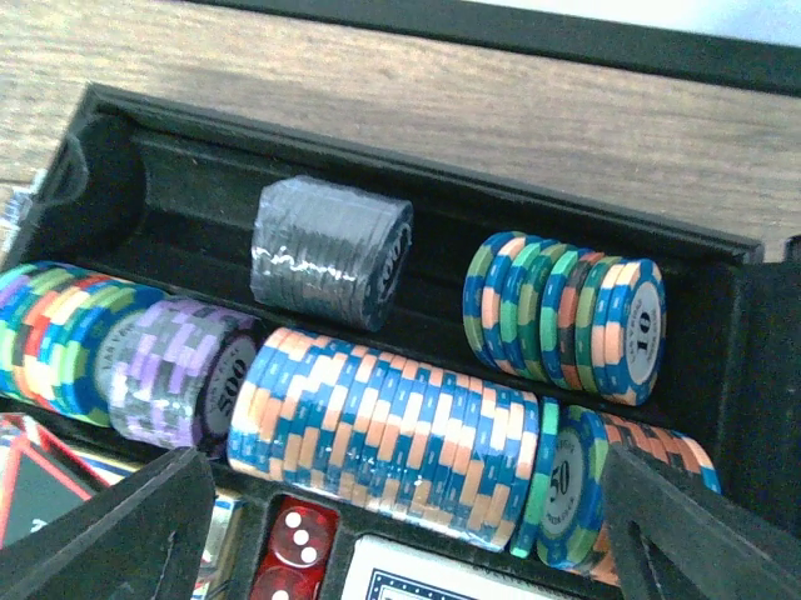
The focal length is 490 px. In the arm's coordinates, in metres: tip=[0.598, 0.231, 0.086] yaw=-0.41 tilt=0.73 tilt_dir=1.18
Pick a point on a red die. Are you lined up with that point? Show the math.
Red die: at (294, 543)
Where the gripper would land if lowered vertically: (407, 471)
Offset right in the picture ≈ -0.030 m
Offset up in the picture ≈ -0.019 m
Picture right, in the arm's axes = (cos(yaw), sin(yaw)) = (cos(-0.41), sin(-0.41)) = (0.917, -0.399)
Picture up, in the arm's axes = (-sin(yaw), cos(yaw)) = (0.399, 0.917)
Move = offset right · picture right + offset up · picture up = -0.030 · (0.917, -0.399) + (-0.019) · (0.399, 0.917) = (-0.035, -0.005) m
New position = tip + move = (0.598, 0.231) + (-0.035, -0.005) = (0.563, 0.226) m
Distance to move = √((-0.035)² + (-0.005)²) = 0.035 m
Lined up (within 0.02 m)? 0.035 ≥ 0.02, so no
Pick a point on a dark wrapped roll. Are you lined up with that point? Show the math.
Dark wrapped roll: at (331, 249)
Where the gripper would land if lowered vertically: (407, 471)
Offset right in the picture ≈ -0.019 m
Offset up in the picture ≈ 0.054 m
Picture right, in the arm's axes = (cos(yaw), sin(yaw)) = (cos(-0.41), sin(-0.41)) = (0.917, -0.399)
Picture up, in the arm's axes = (-sin(yaw), cos(yaw)) = (0.399, 0.917)
Move = offset right · picture right + offset up · picture up = -0.019 · (0.917, -0.399) + 0.054 · (0.399, 0.917) = (0.004, 0.057) m
New position = tip + move = (0.598, 0.231) + (0.004, 0.057) = (0.602, 0.288) m
Distance to move = √(0.004² + 0.057²) = 0.057 m
Lined up (within 0.02 m)? 0.057 ≥ 0.02, so no
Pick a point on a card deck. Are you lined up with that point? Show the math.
Card deck: at (421, 581)
Where the gripper would land if lowered vertically: (407, 471)
Offset right in the picture ≈ 0.004 m
Offset up in the picture ≈ -0.027 m
Picture right, in the arm's axes = (cos(yaw), sin(yaw)) = (cos(-0.41), sin(-0.41)) = (0.917, -0.399)
Picture up, in the arm's axes = (-sin(yaw), cos(yaw)) = (0.399, 0.917)
Move = offset right · picture right + offset up · picture up = 0.004 · (0.917, -0.399) + (-0.027) · (0.399, 0.917) = (-0.007, -0.026) m
New position = tip + move = (0.598, 0.231) + (-0.007, -0.026) = (0.591, 0.205) m
Distance to move = √((-0.007)² + (-0.026)²) = 0.027 m
Lined up (within 0.02 m)? 0.027 ≥ 0.02, so no
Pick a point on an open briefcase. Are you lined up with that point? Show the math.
Open briefcase: at (414, 188)
Where the gripper would land if lowered vertically: (407, 471)
Offset right in the picture ≈ 0.002 m
Offset up in the picture ≈ 0.080 m
Picture right, in the arm's axes = (cos(yaw), sin(yaw)) = (cos(-0.41), sin(-0.41)) = (0.917, -0.399)
Picture up, in the arm's axes = (-sin(yaw), cos(yaw)) = (0.399, 0.917)
Move = offset right · picture right + offset up · picture up = 0.002 · (0.917, -0.399) + 0.080 · (0.399, 0.917) = (0.034, 0.073) m
New position = tip + move = (0.598, 0.231) + (0.034, 0.073) = (0.632, 0.304) m
Distance to move = √(0.034² + 0.073²) = 0.081 m
Lined up (within 0.02 m)? 0.081 ≥ 0.02, so no
